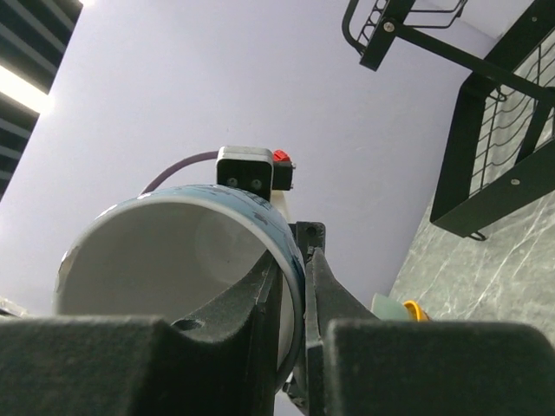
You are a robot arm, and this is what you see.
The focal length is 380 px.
Relative to the point at (143,85), the point at (16,131) is further back by 77.3 inches.
The camera's distance to the point at (405,45) comes out to 32.5 inches.
Between the point at (224,295) and the point at (393,90), the nearer to the camera turns out to be the point at (224,295).
The distance of the point at (84,23) from the point at (405,45) is about 28.3 inches.
distance from the point at (393,90) to the point at (143,85) is roughly 21.9 inches
In camera coordinates, the point at (84,23) has a depth of 34.1 inches.
